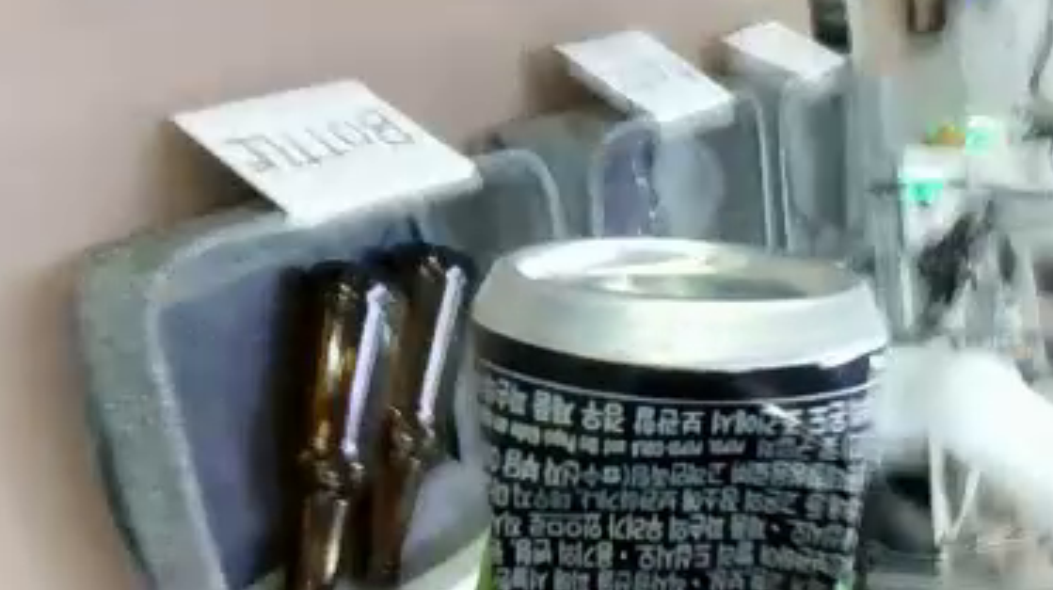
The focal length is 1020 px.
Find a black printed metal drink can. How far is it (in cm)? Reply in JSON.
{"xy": [673, 388], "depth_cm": 10.2}
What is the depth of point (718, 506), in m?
0.11
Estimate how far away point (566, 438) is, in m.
0.11
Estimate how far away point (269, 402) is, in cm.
52.7
